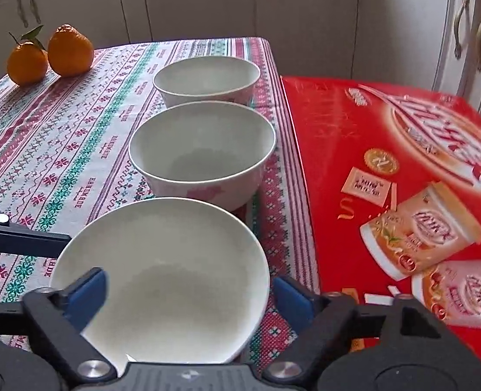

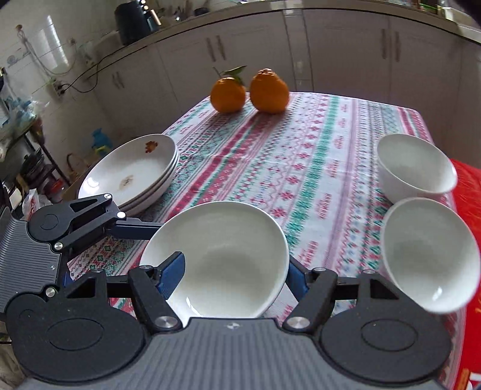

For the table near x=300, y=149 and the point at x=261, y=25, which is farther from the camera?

the point at x=261, y=25

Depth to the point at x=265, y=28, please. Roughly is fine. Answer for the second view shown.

0.77 meters

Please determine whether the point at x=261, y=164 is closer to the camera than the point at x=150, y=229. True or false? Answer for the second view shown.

false

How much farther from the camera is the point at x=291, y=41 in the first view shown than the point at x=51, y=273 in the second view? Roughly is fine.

0.98 meters

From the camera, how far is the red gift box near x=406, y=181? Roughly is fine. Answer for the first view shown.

0.30 meters

